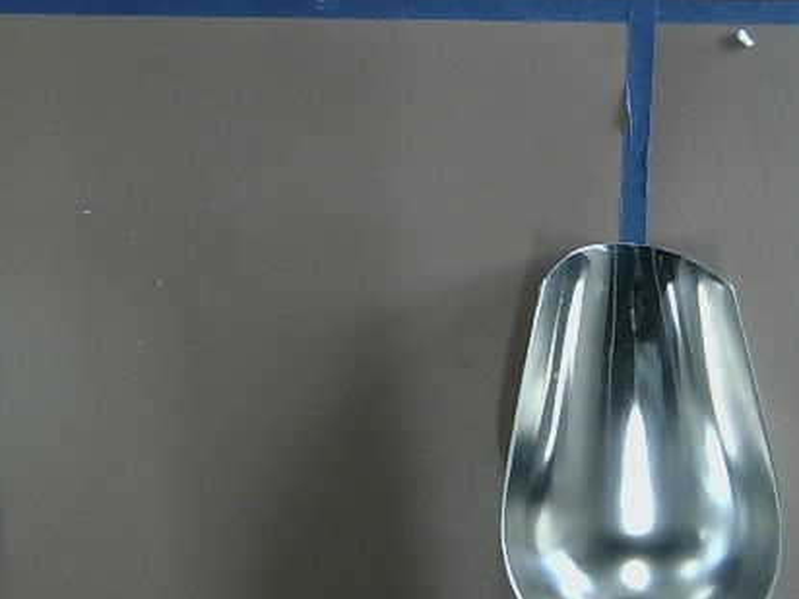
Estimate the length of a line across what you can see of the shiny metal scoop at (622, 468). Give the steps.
Physical span: about 9.5 cm
Edge pixels: (509, 468), (772, 468)
Apparent span = 772 - 509 = 263 px
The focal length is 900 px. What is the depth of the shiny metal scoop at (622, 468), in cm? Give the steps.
Distance from the camera = focal length * physical span / apparent span = 900 * 9.5 / 263 = 32.5 cm
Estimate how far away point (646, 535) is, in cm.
32.2
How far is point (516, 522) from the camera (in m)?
0.326
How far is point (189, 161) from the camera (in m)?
0.353
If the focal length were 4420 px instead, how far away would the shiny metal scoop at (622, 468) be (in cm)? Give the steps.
Distance from the camera = focal length * physical span / apparent span = 4420 * 9.5 / 263 = 159.7 cm
